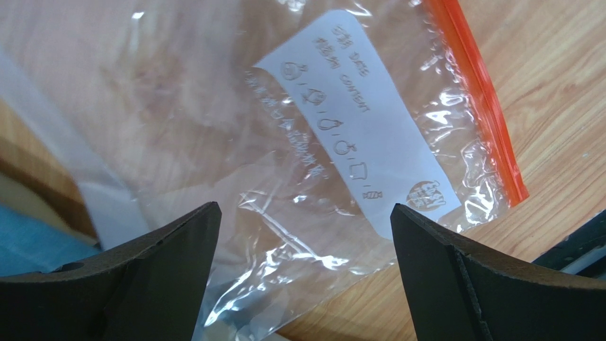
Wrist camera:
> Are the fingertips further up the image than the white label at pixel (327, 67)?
no
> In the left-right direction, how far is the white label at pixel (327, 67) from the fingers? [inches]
right by 0.4 inches
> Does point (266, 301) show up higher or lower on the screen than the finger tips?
lower
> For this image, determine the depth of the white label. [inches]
6.5 inches
